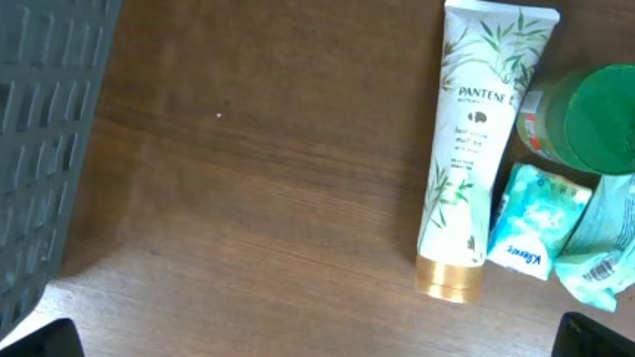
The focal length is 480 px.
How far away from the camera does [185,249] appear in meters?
0.389

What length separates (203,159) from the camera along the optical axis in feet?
1.234

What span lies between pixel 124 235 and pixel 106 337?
9.2cm

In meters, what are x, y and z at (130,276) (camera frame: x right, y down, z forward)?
(-0.155, 0.081, 0.395)

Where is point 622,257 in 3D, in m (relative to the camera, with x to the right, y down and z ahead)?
(0.217, 0.056, 0.336)

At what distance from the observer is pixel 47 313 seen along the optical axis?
405 mm

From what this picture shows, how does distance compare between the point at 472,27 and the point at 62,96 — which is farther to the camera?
the point at 472,27

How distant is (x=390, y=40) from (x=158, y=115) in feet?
0.614

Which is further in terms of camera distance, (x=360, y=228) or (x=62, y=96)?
(x=360, y=228)

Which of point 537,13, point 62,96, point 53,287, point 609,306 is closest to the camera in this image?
point 62,96

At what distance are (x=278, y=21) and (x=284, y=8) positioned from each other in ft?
0.035

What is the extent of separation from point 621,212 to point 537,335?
0.121m

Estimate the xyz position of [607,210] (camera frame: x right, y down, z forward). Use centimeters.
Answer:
(20.8, 2.3, 33.8)

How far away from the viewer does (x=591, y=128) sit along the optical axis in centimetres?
27.4

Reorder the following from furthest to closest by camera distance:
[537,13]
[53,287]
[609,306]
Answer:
[53,287] > [609,306] > [537,13]

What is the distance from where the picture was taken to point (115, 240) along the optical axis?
0.391 meters

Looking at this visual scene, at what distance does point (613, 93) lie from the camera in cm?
27.0

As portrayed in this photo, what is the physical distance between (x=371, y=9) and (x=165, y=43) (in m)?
0.158

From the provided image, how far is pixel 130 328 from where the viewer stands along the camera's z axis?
0.403 metres

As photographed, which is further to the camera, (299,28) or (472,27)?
(299,28)

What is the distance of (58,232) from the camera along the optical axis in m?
0.368

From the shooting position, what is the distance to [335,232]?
38.0cm

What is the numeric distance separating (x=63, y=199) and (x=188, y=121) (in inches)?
4.32
